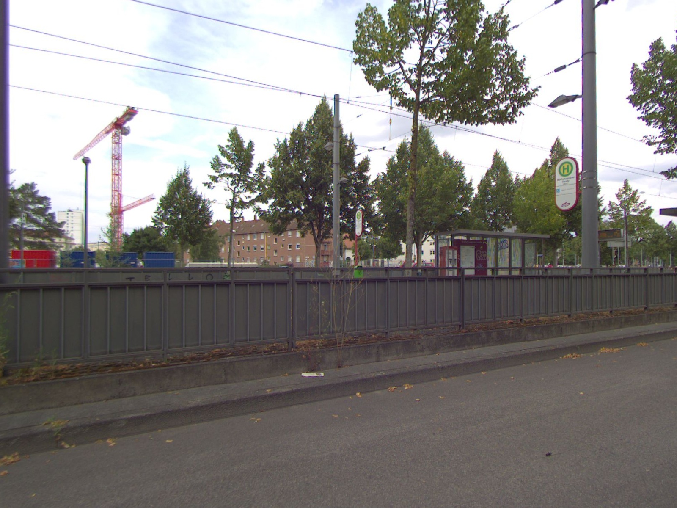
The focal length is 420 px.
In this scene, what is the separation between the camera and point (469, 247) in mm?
23608

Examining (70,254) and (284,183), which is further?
(70,254)

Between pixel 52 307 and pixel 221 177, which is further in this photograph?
pixel 221 177

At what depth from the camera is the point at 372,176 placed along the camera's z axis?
33.4 metres

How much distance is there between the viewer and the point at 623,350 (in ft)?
21.8

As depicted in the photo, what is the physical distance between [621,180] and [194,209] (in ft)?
103

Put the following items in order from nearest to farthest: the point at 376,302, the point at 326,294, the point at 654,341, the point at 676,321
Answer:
1. the point at 326,294
2. the point at 376,302
3. the point at 654,341
4. the point at 676,321

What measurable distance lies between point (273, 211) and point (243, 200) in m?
13.3

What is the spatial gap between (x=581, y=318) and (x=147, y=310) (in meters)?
7.39

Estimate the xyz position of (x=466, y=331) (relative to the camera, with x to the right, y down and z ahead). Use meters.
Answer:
(1.95, 1.13, 6.30)

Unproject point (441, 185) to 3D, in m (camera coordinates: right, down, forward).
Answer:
(5.15, -3.29, 20.79)

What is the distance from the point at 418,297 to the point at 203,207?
78.9 feet

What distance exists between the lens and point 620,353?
6426 mm

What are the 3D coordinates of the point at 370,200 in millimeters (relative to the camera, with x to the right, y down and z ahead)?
(2400, -3927, 31669)

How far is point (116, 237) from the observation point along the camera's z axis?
35.4 meters

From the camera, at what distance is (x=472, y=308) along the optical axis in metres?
6.66

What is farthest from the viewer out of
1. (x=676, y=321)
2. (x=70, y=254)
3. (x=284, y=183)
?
(x=70, y=254)

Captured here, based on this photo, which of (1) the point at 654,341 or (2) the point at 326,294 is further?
(1) the point at 654,341

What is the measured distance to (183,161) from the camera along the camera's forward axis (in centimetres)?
2710

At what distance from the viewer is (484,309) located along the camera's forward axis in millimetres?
6764

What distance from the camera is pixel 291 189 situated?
28.3 metres

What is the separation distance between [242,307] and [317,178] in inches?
1040

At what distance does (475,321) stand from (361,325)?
88.0 inches
